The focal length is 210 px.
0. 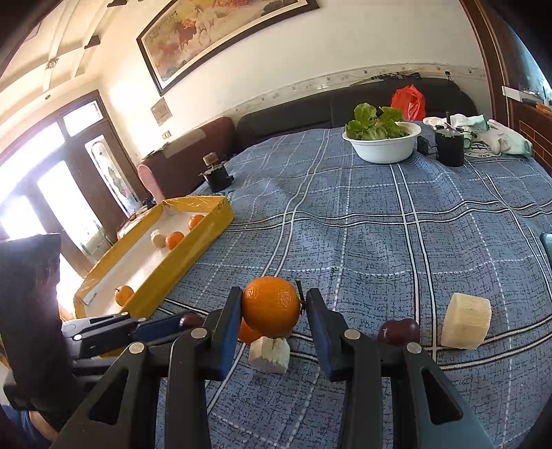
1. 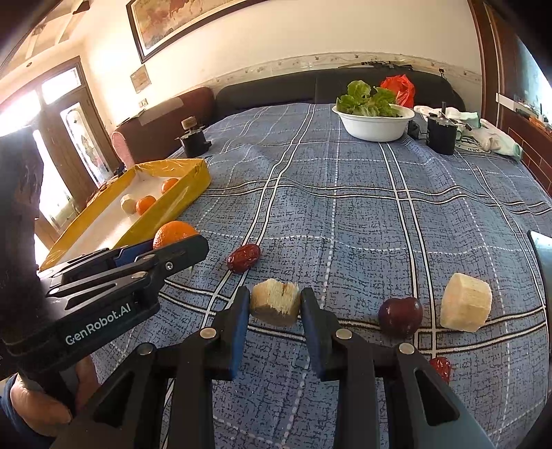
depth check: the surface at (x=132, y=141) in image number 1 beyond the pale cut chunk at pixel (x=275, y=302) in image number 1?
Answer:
Yes.
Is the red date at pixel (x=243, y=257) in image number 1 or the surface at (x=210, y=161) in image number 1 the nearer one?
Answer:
The red date at pixel (x=243, y=257) in image number 1 is closer.
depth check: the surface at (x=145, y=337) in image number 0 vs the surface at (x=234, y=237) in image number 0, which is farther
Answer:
The surface at (x=234, y=237) in image number 0 is more distant.
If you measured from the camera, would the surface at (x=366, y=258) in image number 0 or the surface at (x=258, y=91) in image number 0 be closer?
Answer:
The surface at (x=366, y=258) in image number 0 is closer to the camera.
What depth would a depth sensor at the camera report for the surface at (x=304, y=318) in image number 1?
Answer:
About 0.099 m.
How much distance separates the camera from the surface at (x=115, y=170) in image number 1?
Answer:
Maybe 2.217 m.
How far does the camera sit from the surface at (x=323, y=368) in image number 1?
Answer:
Somewhere near 0.063 m.
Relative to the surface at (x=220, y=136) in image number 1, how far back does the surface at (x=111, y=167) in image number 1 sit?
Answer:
The surface at (x=111, y=167) in image number 1 is farther by 1.885 m.
